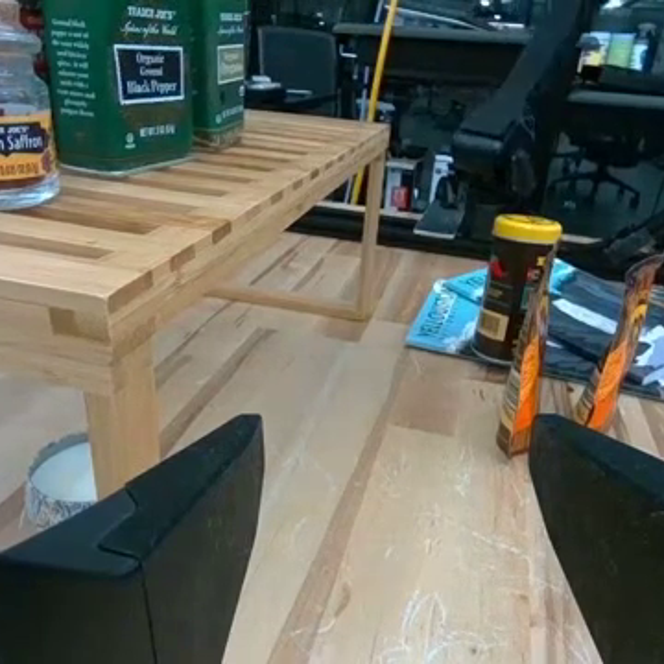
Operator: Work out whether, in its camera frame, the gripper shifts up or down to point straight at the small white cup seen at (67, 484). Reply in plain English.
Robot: Down, in the image.
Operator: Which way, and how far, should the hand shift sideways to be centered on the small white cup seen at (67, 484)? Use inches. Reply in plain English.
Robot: Probably 5.5 inches to the left.
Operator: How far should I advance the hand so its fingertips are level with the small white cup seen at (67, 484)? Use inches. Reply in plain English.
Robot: Close to 6.1 inches.
